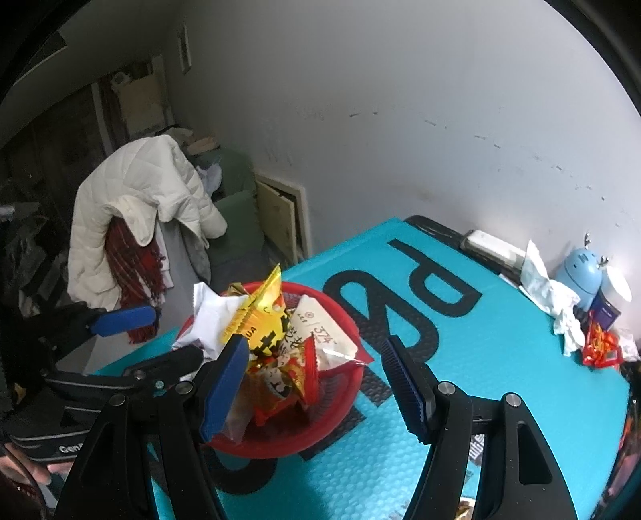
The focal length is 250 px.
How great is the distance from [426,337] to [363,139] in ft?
1.54

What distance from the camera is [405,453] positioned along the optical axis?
16.7 centimetres

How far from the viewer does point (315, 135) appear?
0.64 m

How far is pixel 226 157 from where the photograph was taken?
1.02 metres

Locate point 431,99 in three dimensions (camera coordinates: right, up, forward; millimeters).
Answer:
(213, 321, 334)

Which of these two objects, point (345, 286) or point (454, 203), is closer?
point (345, 286)

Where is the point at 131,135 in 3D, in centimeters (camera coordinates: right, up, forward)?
(-199.8, 150.0, 178.5)

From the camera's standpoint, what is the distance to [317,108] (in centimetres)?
56.8

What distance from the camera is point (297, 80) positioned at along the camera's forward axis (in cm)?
56.4

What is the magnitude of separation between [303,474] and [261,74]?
3.418ft

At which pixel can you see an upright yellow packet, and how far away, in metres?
[261, 316], 0.182 metres

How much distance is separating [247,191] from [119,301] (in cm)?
69.2

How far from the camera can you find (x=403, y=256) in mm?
365

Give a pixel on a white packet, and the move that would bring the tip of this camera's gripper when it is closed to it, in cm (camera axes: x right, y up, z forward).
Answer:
(208, 316), offset (-8.7, 0.2, 5.4)

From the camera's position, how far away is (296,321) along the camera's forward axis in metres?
0.21

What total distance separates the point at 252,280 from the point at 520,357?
46.57 inches

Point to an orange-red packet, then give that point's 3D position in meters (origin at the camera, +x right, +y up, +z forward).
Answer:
[287,384], at (-0.019, -0.074, 0.151)

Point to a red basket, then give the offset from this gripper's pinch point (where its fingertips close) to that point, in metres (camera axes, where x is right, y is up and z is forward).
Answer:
(341, 404), offset (0.017, -0.060, 0.034)

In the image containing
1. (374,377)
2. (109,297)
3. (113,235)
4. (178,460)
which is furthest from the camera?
(109,297)

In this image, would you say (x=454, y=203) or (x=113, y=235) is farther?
(x=113, y=235)

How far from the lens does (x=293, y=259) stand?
1.05 m
